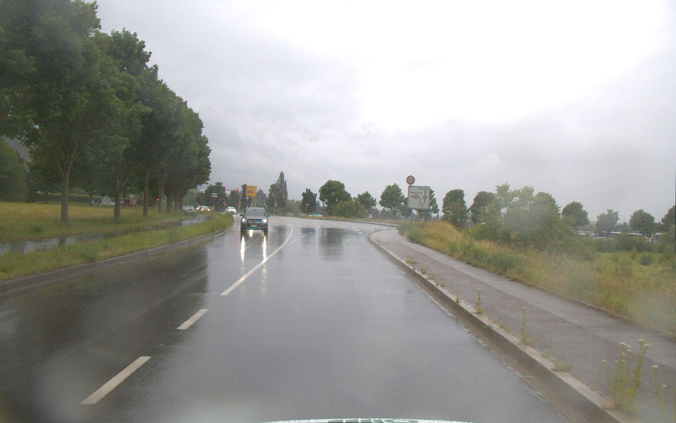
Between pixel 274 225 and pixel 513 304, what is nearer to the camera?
pixel 513 304

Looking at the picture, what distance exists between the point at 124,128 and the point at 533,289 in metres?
24.6

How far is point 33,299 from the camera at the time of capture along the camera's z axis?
11.5 m

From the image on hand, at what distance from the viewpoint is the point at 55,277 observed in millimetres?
12060

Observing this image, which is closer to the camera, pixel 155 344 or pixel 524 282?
pixel 155 344

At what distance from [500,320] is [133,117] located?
1031 inches

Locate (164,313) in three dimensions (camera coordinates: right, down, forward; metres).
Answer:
(-2.69, 1.51, 8.54)

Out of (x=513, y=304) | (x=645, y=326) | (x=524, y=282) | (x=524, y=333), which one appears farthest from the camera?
(x=524, y=282)

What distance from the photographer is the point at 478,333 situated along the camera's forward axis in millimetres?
7408

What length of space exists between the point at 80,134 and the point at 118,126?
228cm

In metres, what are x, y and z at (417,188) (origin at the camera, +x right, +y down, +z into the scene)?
(5.11, -1.28, 39.18)

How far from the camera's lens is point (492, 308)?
8.47m

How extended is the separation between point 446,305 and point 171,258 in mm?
15128

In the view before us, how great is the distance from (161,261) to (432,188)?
73.0 feet

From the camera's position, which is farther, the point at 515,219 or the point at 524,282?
the point at 515,219

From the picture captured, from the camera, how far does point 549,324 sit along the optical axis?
24.2 feet

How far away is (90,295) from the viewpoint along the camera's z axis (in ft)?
46.4

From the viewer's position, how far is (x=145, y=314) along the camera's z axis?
8511 mm

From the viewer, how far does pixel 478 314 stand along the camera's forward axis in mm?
8195

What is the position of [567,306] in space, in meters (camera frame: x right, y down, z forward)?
(3.49, 1.46, 8.86)

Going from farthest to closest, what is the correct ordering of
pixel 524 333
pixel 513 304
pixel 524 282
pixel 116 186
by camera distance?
pixel 116 186
pixel 524 282
pixel 513 304
pixel 524 333

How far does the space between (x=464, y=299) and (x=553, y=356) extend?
3.85m

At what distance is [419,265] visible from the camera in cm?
1424
